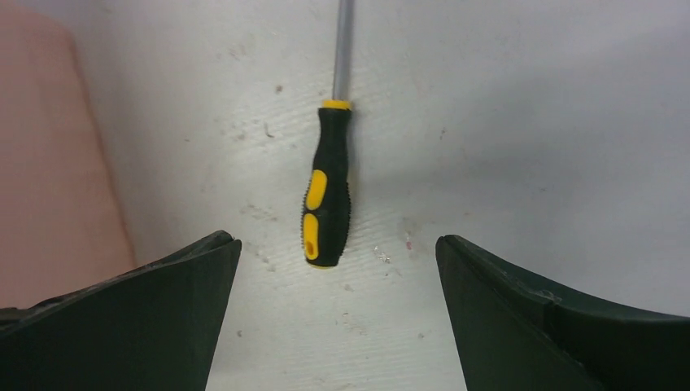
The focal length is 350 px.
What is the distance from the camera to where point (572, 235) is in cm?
21.1

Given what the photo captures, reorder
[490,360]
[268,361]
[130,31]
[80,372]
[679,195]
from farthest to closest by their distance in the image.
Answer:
[268,361], [130,31], [679,195], [490,360], [80,372]

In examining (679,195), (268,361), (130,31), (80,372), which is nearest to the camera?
(80,372)

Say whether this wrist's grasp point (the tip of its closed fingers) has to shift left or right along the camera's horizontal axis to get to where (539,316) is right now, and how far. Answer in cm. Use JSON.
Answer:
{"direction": "right", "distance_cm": 4.4}

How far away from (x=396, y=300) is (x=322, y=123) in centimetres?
12.9

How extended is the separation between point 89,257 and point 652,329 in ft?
0.907

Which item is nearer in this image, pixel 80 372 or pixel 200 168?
pixel 80 372

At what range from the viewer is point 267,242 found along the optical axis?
9.88 inches

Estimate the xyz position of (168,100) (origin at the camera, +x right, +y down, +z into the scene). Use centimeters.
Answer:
(-11.9, -6.5, 24.2)

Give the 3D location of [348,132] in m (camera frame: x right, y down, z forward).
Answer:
(0.004, -0.039, 0.223)

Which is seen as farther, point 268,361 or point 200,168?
point 268,361

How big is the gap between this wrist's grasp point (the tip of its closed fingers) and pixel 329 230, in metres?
0.062

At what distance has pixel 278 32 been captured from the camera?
0.716 ft

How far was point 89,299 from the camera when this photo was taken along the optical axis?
73 mm

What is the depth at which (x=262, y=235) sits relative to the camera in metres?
0.251

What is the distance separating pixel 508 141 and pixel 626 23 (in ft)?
0.268

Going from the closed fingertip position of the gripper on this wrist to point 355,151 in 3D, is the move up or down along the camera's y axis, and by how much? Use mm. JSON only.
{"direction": "up", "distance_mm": 46}

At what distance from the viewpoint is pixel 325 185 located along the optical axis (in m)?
0.208

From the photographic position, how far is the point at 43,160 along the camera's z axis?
0.205 metres

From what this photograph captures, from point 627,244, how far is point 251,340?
262 mm

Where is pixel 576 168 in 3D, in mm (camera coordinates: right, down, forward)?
(136, -16, 203)

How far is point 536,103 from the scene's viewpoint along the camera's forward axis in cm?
20.0

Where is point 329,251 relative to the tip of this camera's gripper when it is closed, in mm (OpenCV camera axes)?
(-4, 16, 65)

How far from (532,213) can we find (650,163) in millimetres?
67

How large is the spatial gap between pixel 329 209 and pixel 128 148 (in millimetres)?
160

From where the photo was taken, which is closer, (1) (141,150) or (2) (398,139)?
(2) (398,139)

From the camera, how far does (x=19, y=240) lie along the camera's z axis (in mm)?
184
